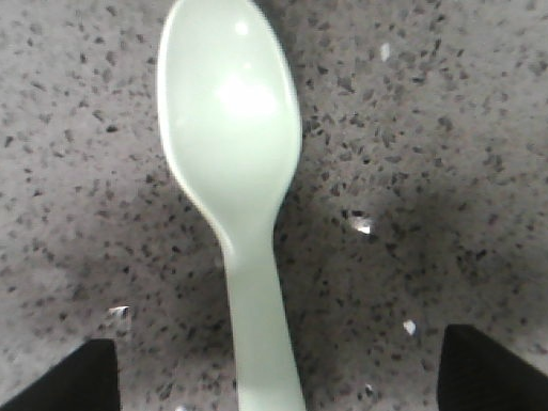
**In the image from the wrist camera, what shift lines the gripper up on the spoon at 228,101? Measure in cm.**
Just 1.1 centimeters left and 5.6 centimeters up.

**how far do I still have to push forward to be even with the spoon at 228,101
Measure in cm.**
Around 2.2 centimeters to go.

